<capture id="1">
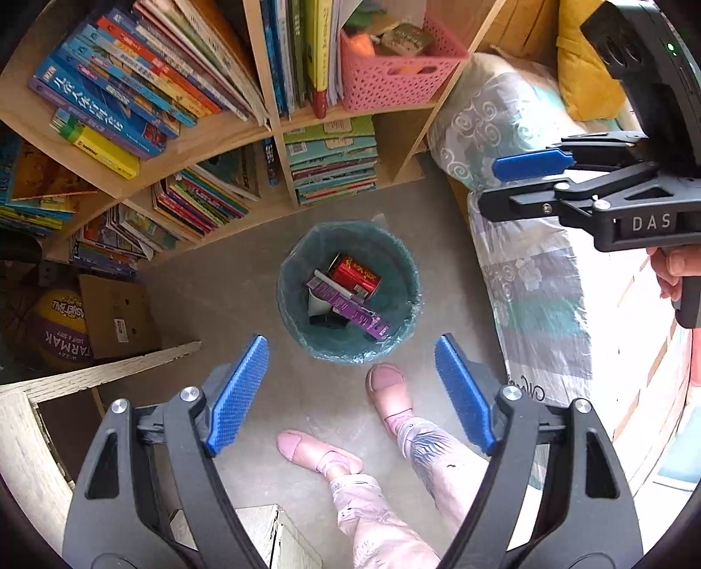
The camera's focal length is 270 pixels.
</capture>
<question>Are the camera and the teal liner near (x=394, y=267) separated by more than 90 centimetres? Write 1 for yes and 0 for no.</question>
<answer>0</answer>
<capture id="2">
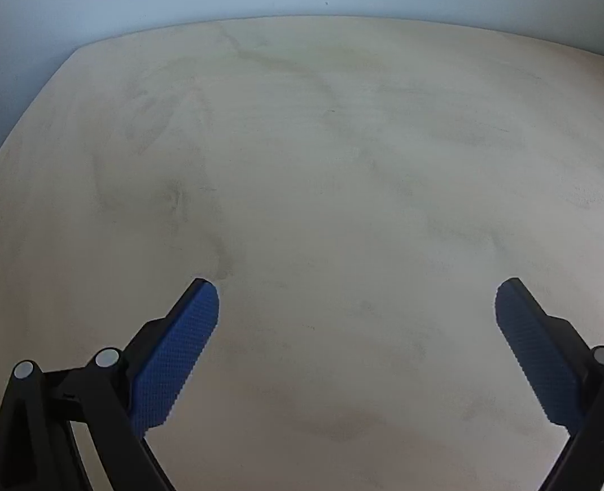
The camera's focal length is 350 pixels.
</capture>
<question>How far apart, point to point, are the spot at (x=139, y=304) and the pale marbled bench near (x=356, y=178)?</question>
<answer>21.0 centimetres</answer>
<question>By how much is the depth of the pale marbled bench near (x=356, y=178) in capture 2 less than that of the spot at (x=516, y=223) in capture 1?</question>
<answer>15.1 centimetres</answer>
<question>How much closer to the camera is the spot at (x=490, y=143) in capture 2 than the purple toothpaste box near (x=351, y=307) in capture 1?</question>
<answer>24.5 centimetres</answer>
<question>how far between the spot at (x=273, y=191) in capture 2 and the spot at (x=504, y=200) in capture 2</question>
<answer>20.6 centimetres</answer>
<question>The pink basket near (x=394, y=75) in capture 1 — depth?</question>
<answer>28.9 centimetres</answer>
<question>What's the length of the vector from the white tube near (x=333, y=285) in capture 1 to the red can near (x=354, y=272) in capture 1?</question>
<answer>5.3 centimetres</answer>
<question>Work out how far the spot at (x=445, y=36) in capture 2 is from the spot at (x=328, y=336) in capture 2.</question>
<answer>45.3 centimetres</answer>
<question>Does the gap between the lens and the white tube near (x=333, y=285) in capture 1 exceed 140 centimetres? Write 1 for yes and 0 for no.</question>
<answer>0</answer>
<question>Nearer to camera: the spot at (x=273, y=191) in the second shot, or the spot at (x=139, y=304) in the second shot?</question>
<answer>The spot at (x=139, y=304) in the second shot</answer>
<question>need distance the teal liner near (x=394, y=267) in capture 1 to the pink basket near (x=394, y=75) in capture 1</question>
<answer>34.7 centimetres</answer>
